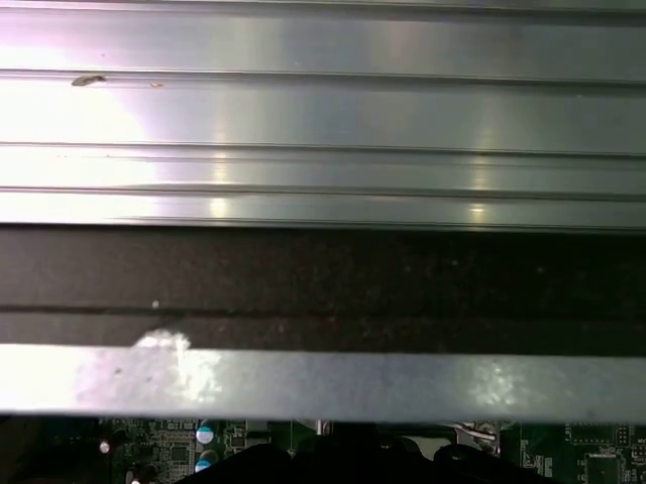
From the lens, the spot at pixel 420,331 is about 0.04 meters away.
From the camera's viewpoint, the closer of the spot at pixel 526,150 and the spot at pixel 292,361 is the spot at pixel 292,361.
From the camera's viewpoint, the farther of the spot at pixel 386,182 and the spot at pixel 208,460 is the spot at pixel 386,182.
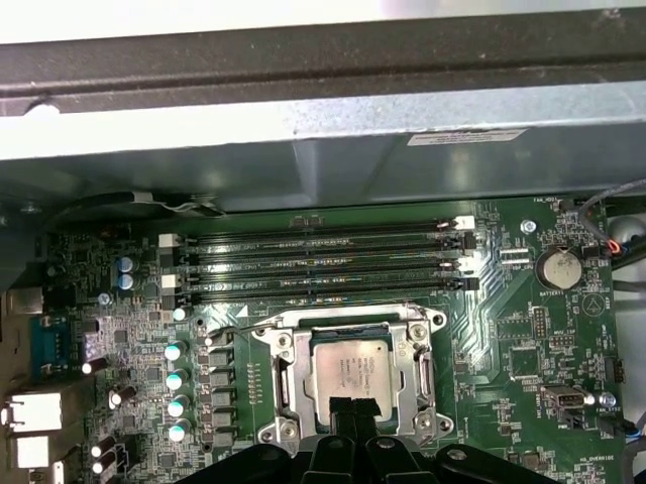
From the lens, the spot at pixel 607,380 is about 0.21 meters away.
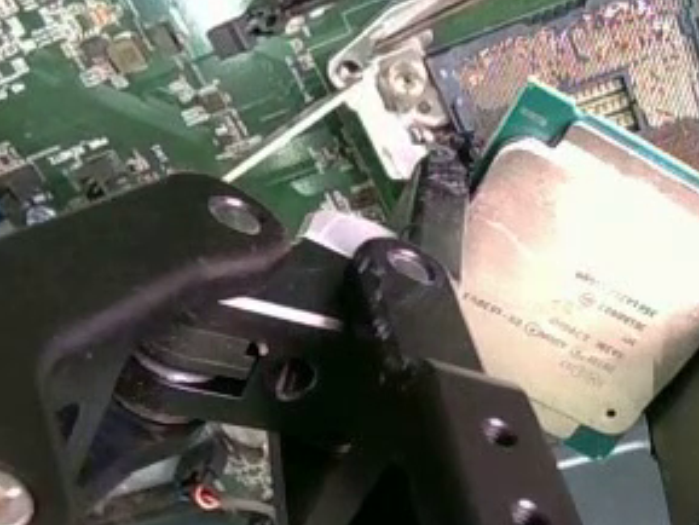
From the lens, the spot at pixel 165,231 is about 0.10 meters away.
